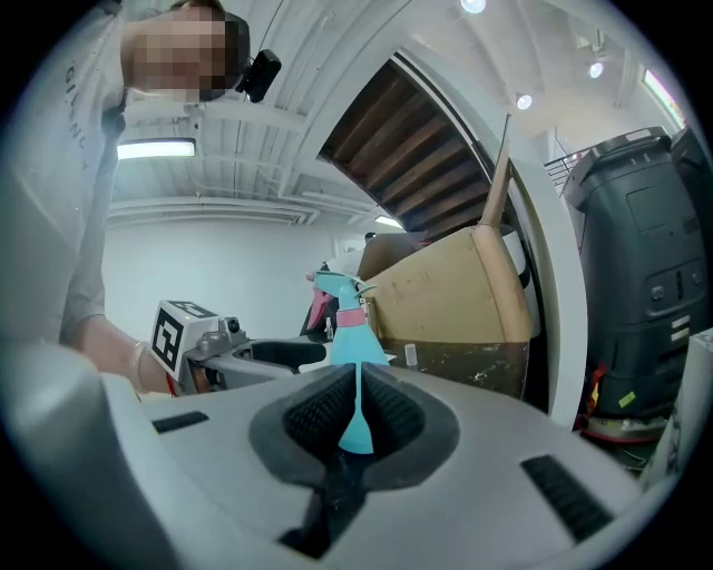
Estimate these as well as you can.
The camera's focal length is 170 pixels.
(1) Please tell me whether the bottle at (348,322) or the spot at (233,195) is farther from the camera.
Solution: the spot at (233,195)
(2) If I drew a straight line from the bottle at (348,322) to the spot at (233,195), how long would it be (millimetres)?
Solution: about 2977 millimetres
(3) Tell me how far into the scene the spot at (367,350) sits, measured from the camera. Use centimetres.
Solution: about 15.7 centimetres
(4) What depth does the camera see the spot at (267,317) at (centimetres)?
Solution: about 228.3 centimetres
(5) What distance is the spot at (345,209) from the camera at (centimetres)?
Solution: about 269.4 centimetres
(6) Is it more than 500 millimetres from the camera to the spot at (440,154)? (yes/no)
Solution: yes
